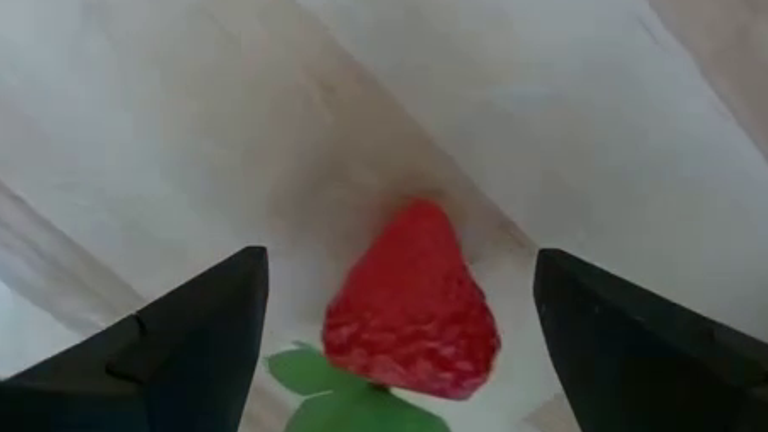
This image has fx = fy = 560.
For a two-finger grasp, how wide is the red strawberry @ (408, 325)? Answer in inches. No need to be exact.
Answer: 1 in
